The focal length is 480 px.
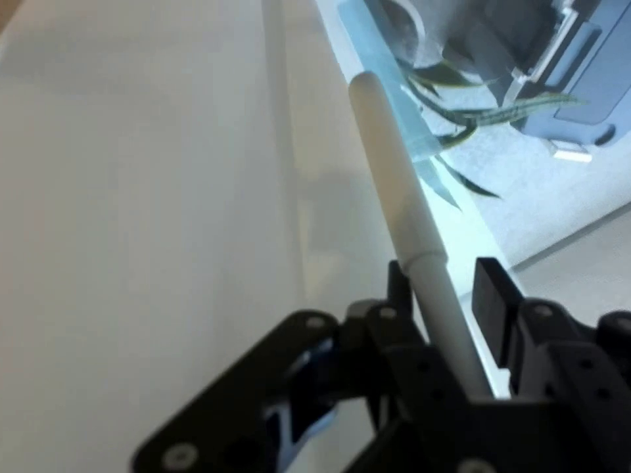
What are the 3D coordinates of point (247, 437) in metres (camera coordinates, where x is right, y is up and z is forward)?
(-0.012, -0.035, 0.086)

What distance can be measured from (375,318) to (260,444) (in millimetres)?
48

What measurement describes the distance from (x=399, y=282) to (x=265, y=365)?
0.055 m

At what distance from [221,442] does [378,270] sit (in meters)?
0.145

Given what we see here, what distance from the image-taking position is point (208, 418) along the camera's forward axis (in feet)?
0.296

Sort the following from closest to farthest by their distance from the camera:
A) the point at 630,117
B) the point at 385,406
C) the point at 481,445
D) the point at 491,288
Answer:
the point at 481,445 < the point at 385,406 < the point at 491,288 < the point at 630,117

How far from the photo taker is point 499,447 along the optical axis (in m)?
0.079

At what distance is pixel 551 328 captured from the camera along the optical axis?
0.116 m

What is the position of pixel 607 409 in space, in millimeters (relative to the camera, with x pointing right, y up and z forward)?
(51, -30, 80)

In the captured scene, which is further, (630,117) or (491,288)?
(630,117)

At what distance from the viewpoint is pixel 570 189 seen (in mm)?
2329

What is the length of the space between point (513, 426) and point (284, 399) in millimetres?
44

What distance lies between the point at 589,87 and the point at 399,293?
1.387 meters

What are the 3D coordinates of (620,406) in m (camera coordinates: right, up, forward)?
(0.054, -0.030, 0.081)

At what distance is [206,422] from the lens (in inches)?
3.51

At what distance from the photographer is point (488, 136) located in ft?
6.628

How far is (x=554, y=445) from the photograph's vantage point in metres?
0.082

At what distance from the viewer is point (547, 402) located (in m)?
0.093

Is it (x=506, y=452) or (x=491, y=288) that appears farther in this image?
(x=491, y=288)

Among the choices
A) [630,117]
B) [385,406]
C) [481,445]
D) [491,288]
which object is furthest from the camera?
[630,117]

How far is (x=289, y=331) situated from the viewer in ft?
0.384

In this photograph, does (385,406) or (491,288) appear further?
(491,288)
